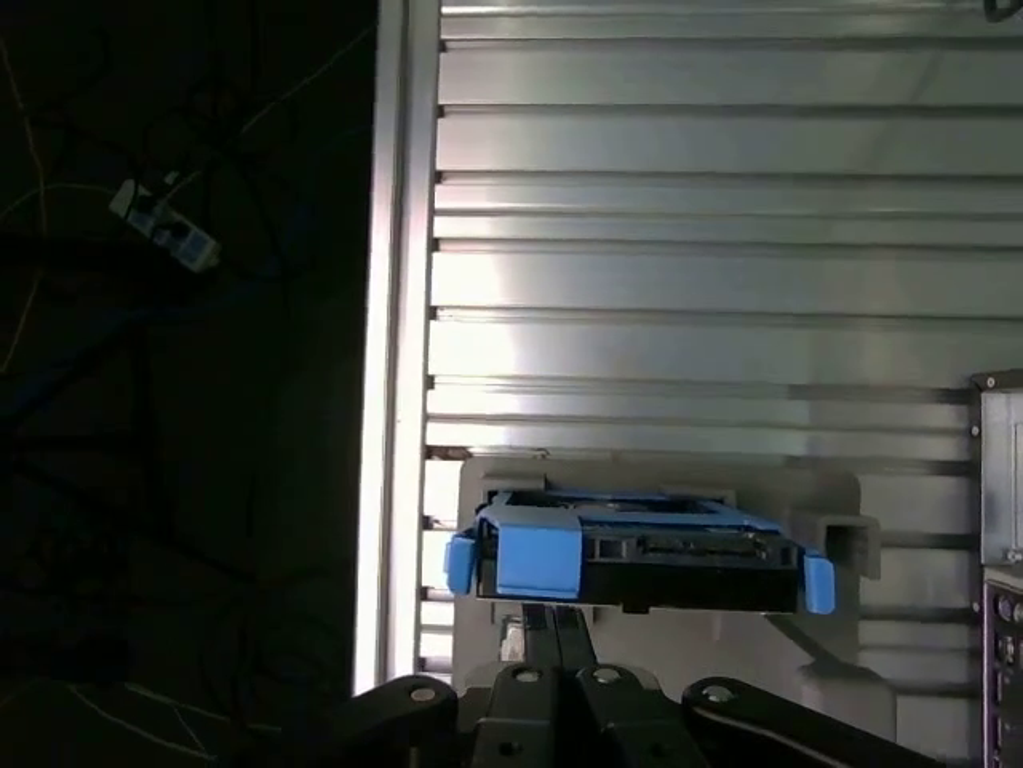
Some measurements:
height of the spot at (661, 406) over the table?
Approx. 0.000 m.
